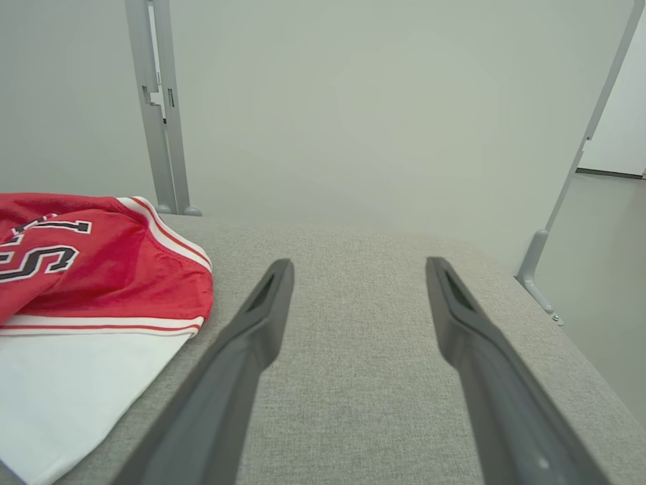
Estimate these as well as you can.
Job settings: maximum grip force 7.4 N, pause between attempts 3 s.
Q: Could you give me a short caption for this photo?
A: A red and white garment lies at the left of a grey work surface as a gripper reaches in.
Q: Does the spot at (496, 424) fall at a range of less than 10 cm from the camera? Return JSON.
A: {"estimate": true}
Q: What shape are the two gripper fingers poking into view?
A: They are long and narrow, with a bend partway along and blunt, rounded tips.
Q: What's the distance to the spot at (286, 120) from the camera position (cm)? Return JSON.
A: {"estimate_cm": 74.6}
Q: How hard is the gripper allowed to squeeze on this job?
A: It may squeeze with up to 7.4 N of force.
Q: Could you check if the spot at (64, 377) is closer to the camera than 18 cm? Return JSON.
A: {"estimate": false}
Q: How much distance separates the camera from the spot at (174, 375) (cm)? Return JSON.
A: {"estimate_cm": 24.6}
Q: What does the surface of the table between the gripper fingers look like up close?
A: It has a fine, speckled grey weave, like fabric.
